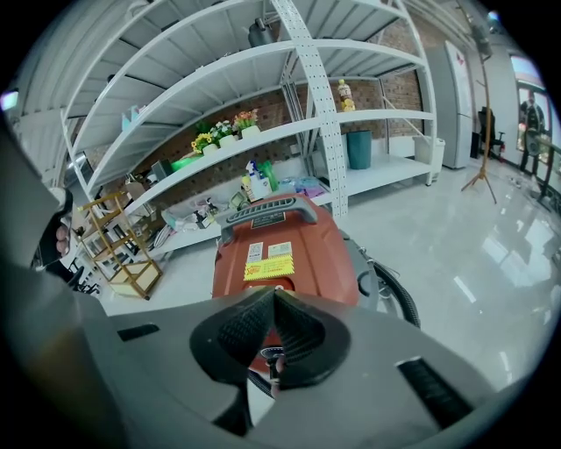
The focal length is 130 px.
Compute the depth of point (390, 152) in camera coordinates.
1.116 m
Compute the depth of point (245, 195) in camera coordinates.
1.037 m
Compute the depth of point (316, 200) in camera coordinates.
0.777 m
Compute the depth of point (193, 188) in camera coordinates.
1.310 m
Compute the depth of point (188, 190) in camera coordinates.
1.321 m
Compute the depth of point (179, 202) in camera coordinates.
1.377 m
